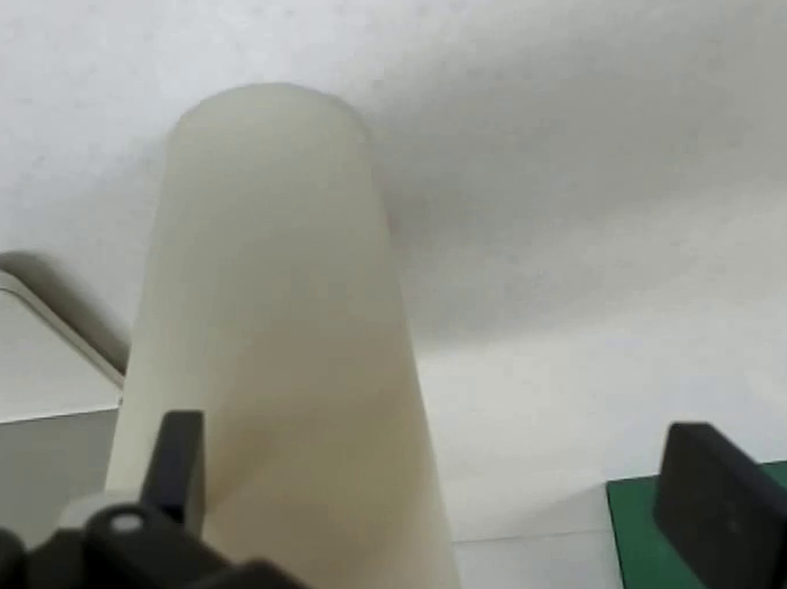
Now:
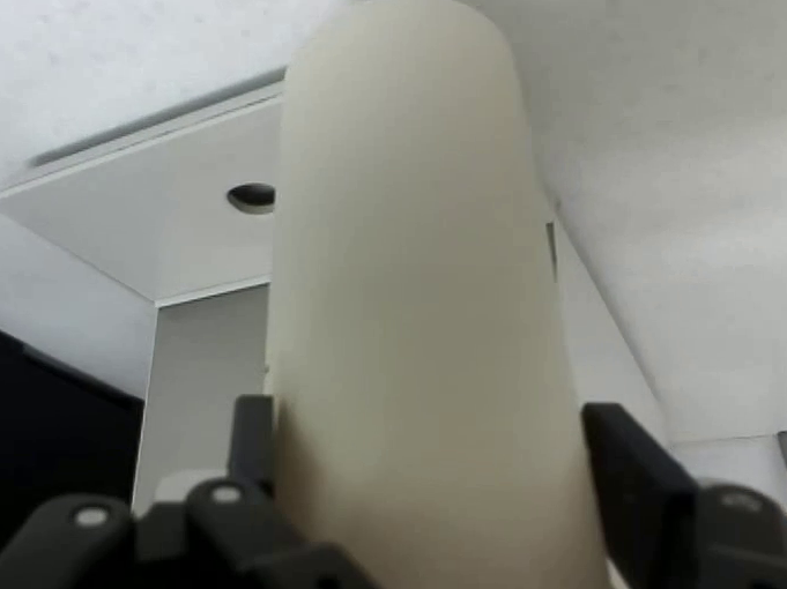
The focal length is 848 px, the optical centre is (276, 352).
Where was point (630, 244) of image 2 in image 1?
hidden
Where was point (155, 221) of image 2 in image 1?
out of view
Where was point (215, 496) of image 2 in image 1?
on the gripper
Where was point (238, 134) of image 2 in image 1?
out of view
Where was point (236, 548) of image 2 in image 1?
on the gripper
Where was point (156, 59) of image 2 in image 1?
out of view
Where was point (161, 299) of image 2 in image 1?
out of view
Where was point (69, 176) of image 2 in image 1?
out of view
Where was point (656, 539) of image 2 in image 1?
on the gripper
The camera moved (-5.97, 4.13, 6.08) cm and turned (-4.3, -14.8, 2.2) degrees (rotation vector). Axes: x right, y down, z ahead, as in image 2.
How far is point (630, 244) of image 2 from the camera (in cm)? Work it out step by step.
Same point in image 1: hidden, so can't triangulate
Estimated depth ≈ 34.7 cm
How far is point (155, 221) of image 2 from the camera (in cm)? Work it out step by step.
Same point in image 1: out of view, so can't triangulate
Estimated depth ≈ 31.3 cm
